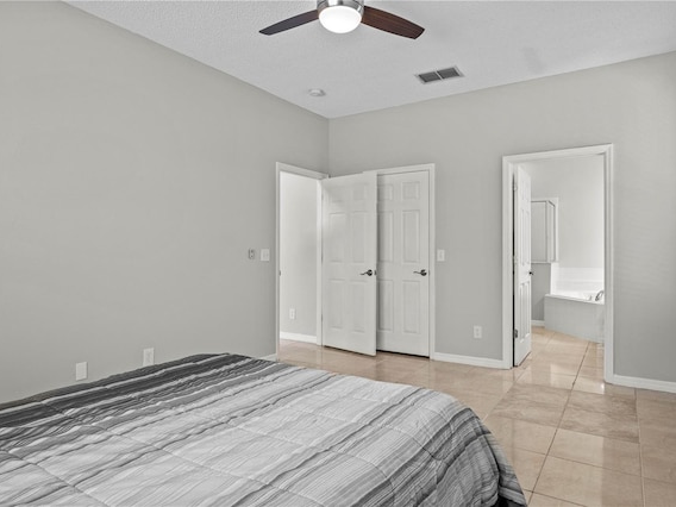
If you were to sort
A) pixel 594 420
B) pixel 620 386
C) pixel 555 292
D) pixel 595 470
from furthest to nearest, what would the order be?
pixel 555 292
pixel 620 386
pixel 594 420
pixel 595 470

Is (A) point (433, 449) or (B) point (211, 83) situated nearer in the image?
(A) point (433, 449)

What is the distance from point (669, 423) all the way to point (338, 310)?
325 cm

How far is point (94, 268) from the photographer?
317cm

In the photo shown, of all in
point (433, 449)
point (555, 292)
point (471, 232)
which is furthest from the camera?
point (555, 292)

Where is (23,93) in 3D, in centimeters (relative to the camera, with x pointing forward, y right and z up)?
(281, -192, 98)

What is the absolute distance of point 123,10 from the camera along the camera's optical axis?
3122 millimetres

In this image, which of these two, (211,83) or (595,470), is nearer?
(595,470)

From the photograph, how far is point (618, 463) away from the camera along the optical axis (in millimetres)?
2433

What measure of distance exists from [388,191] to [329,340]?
74.8 inches

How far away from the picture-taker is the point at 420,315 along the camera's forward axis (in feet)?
15.9

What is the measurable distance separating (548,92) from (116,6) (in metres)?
3.63

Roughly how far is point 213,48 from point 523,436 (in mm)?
3661

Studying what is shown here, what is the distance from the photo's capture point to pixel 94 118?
10.5 ft

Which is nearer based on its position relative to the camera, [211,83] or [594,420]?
[594,420]

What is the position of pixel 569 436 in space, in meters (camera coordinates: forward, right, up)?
(2.80, 1.47, -1.16)

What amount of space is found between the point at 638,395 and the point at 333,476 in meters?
3.49

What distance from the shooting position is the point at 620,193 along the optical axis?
380cm

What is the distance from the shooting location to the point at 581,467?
2.41 meters

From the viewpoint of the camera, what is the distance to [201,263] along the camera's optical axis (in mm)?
3954

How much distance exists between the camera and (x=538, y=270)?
6902mm

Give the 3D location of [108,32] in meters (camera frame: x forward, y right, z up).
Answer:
(3.28, -1.64, 1.58)

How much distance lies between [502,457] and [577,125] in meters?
3.39
